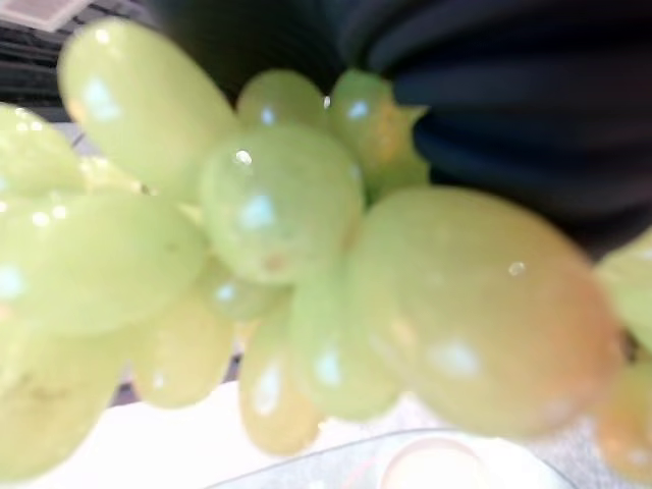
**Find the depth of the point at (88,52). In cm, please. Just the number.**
7.6

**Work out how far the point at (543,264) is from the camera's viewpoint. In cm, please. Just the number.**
6.0

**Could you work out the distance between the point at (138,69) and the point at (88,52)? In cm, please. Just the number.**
1.8

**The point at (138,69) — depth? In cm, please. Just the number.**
7.1

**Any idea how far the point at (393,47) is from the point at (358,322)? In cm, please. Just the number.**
5.8

